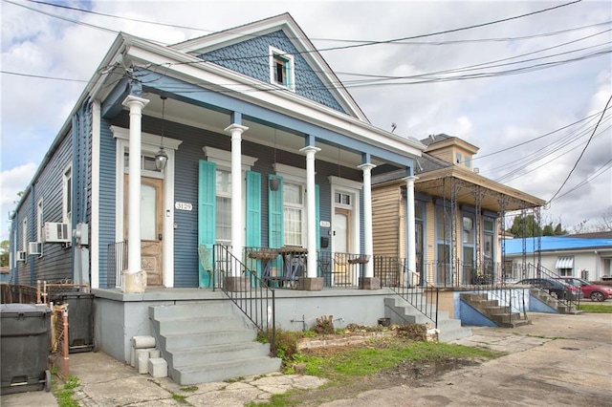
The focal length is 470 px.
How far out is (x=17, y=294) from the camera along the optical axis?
33.2 ft

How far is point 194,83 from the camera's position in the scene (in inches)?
303

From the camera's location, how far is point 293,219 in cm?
1136

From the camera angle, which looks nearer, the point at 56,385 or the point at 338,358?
the point at 56,385

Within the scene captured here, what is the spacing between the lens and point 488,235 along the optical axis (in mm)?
19297

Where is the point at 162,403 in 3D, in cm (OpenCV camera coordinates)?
(-141, 197, 461)

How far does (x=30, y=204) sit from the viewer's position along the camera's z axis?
15.0 m

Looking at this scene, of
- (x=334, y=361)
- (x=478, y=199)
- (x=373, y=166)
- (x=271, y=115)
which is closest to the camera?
(x=334, y=361)

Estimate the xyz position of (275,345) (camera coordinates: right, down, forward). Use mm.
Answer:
(-413, 1948, 6449)

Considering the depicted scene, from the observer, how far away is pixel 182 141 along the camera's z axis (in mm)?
9211

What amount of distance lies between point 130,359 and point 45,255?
22.1 ft

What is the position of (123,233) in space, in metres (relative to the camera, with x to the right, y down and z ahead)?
(-3.22, 0.53, 8.30)

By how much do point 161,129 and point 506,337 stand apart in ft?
26.2

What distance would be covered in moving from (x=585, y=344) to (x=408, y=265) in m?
3.89

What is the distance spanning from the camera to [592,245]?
1166 inches

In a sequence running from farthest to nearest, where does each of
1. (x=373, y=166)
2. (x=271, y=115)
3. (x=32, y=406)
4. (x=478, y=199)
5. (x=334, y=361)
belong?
(x=478, y=199)
(x=373, y=166)
(x=271, y=115)
(x=334, y=361)
(x=32, y=406)

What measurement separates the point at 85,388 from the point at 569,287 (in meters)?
16.4

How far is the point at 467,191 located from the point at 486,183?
826mm

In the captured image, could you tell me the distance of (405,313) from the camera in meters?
9.12

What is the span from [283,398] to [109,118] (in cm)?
591

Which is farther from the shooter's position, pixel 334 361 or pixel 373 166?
pixel 373 166

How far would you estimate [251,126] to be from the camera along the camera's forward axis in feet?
31.8

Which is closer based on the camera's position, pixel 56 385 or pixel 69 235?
pixel 56 385
